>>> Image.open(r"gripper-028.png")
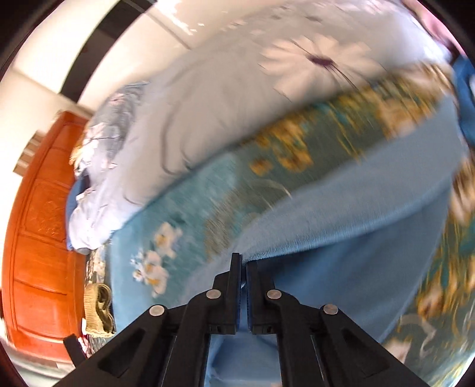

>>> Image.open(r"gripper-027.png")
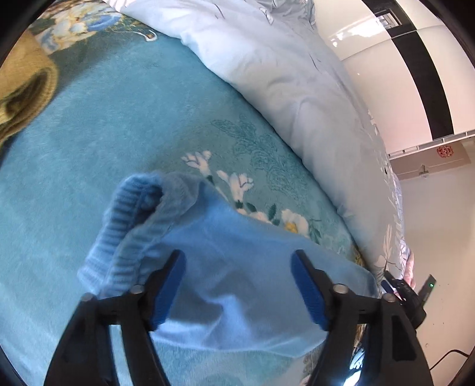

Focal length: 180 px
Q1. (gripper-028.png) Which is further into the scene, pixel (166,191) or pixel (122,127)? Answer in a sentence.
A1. Of pixel (166,191) and pixel (122,127), the one farther from the camera is pixel (122,127).

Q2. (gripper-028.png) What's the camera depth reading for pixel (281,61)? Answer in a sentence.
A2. The estimated depth of pixel (281,61) from the camera is 0.229 m.

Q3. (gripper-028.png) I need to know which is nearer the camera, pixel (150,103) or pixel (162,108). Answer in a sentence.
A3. Of pixel (150,103) and pixel (162,108), the lower depth value goes to pixel (162,108).

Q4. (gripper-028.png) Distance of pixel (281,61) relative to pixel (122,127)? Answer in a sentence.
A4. The actual distance between pixel (122,127) and pixel (281,61) is close to 0.940 m.

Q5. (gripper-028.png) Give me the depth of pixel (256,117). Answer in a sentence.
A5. The depth of pixel (256,117) is 0.257 m.

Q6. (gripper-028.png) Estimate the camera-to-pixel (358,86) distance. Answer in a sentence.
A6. From the lens, pixel (358,86) is about 0.193 m away.

